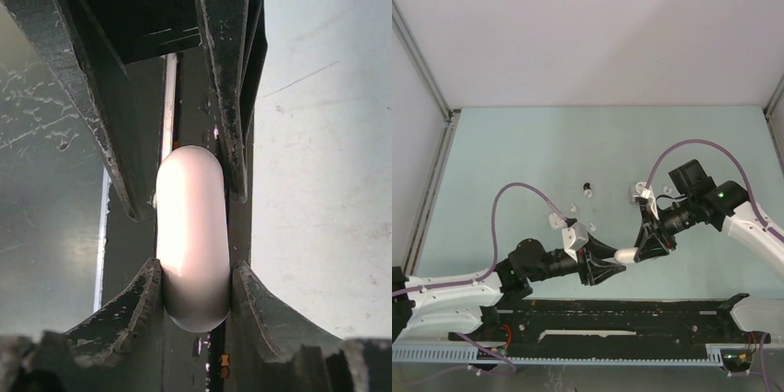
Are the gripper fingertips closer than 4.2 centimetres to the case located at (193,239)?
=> Yes
